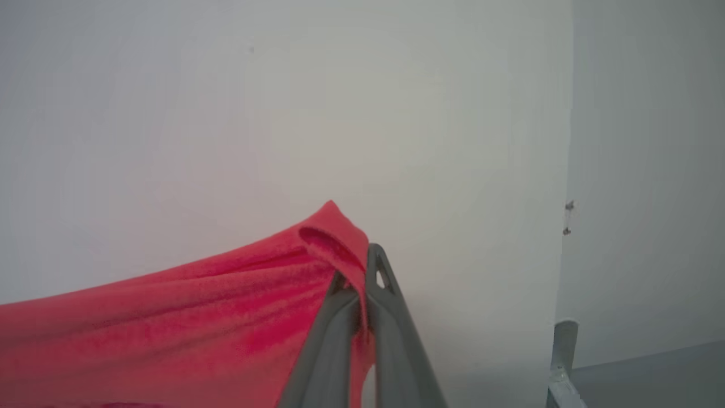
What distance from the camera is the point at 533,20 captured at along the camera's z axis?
0.195 m

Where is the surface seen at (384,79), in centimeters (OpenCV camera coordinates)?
(1.7, -11.2, 21.6)

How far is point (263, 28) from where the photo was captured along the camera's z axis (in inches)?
7.85

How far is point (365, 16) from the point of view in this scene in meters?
0.195

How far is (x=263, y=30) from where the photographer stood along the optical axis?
20.0cm

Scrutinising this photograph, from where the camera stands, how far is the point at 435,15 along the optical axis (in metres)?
0.194

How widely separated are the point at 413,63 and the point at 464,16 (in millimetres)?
45

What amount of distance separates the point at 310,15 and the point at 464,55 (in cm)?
11.5

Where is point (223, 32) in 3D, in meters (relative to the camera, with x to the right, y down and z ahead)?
(-0.108, -0.149, 0.212)

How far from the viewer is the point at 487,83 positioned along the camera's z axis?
0.710 ft

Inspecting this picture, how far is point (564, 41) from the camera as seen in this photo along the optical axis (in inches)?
7.91

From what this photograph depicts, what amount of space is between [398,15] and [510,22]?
8.0 centimetres

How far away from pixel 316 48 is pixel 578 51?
0.647 feet

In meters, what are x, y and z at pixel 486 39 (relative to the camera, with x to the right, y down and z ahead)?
(0.090, -0.135, 0.201)

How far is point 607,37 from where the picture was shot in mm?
206

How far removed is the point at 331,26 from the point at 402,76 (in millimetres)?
62

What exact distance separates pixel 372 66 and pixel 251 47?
92mm

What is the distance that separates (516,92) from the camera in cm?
22.1
